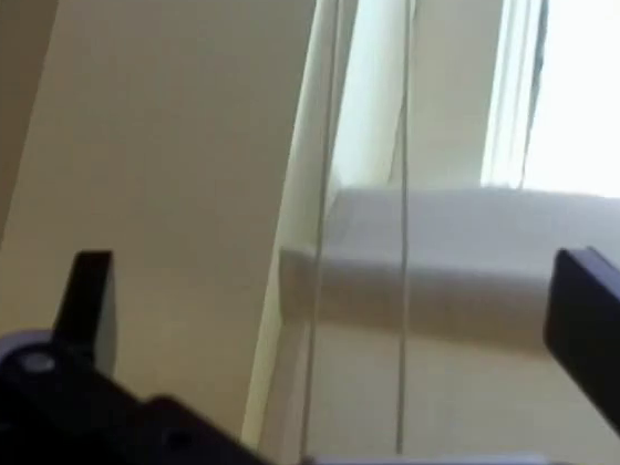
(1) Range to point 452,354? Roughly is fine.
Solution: 23 centimetres
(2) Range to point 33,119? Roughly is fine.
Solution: 36 centimetres
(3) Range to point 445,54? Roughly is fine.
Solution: 34 centimetres
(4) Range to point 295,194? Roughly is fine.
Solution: 30 centimetres
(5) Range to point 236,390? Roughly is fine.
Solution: 29 centimetres
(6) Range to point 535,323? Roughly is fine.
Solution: 22 centimetres
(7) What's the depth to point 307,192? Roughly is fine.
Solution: 30 centimetres
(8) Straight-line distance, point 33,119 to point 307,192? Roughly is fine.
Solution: 14 centimetres
